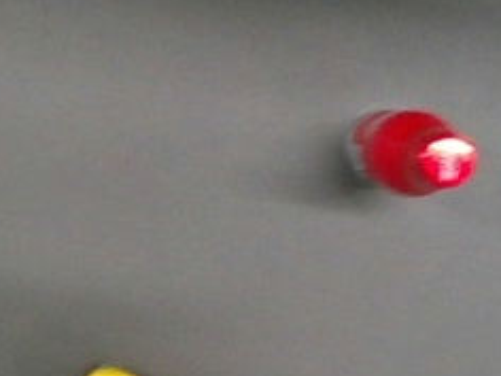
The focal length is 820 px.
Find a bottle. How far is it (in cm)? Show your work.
Location: (408, 151)
Edges: (394, 191), (430, 114)
Apparent size = √((430 - 394)² + (191 - 114)²) = 85 px
Actual size ≈ 4.6 cm
Depth = focal length × actual size / apparent size = 820 × 4.6 / 85 = 44.4 cm
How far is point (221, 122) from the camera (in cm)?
58.7
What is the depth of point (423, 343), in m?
0.60
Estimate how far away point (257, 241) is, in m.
0.60
